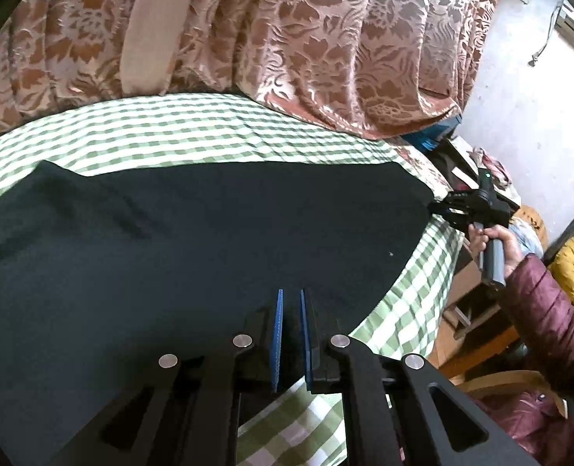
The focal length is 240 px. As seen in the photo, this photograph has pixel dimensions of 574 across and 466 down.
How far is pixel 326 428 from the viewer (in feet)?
0.40

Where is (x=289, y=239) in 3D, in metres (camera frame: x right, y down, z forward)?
(0.002, 0.006, 0.228)

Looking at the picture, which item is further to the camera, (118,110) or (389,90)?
(389,90)

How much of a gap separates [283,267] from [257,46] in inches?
17.29

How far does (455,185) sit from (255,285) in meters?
0.90

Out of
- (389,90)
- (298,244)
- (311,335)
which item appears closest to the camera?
(311,335)

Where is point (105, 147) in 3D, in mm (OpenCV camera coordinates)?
(-228, -108, 222)

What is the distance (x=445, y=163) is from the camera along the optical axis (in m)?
0.77

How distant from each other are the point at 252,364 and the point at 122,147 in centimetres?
29.4

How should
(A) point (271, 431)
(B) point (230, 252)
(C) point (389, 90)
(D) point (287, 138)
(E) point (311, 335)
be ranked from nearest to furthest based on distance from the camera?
1. (E) point (311, 335)
2. (A) point (271, 431)
3. (B) point (230, 252)
4. (D) point (287, 138)
5. (C) point (389, 90)

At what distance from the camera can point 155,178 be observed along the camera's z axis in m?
0.20

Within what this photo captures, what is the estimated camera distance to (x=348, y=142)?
0.54m

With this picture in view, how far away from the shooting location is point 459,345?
1.00 metres

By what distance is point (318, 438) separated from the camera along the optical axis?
0.12 metres

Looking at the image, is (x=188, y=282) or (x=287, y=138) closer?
(x=188, y=282)

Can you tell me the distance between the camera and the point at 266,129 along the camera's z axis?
0.41m

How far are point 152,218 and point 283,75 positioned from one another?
17.82 inches

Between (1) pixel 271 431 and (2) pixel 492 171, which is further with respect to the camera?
(2) pixel 492 171

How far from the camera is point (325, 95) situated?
492 mm

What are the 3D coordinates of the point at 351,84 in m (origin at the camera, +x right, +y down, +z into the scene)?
(0.152, -0.360, 0.482)

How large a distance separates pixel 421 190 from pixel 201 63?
0.54 metres

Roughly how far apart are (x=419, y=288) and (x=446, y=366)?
41.39 inches

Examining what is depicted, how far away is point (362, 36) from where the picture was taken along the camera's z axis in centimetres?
41.2
